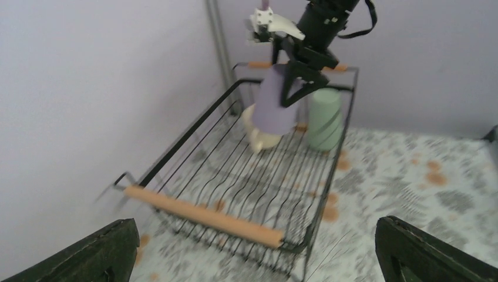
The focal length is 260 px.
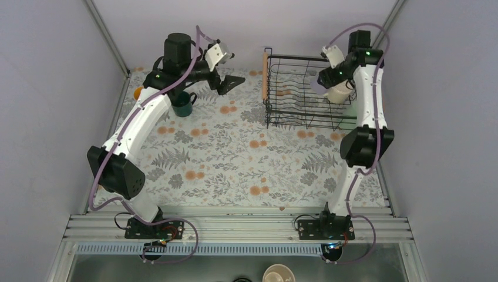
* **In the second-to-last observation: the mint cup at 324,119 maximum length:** 154 mm
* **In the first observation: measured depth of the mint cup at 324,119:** 583 mm
